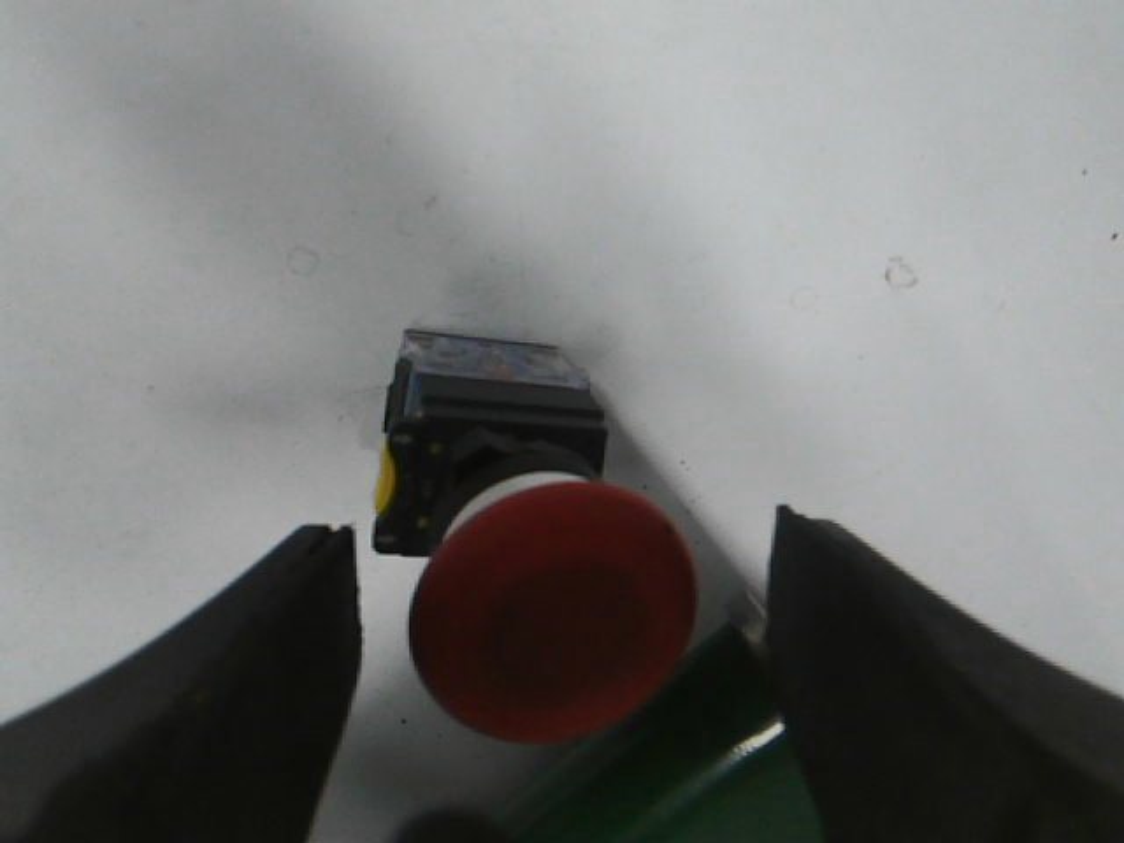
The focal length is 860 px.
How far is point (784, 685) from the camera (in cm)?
11.4
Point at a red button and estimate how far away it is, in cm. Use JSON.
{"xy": [552, 613], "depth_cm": 11.0}
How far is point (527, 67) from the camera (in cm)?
15.9
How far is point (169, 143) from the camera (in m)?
0.148
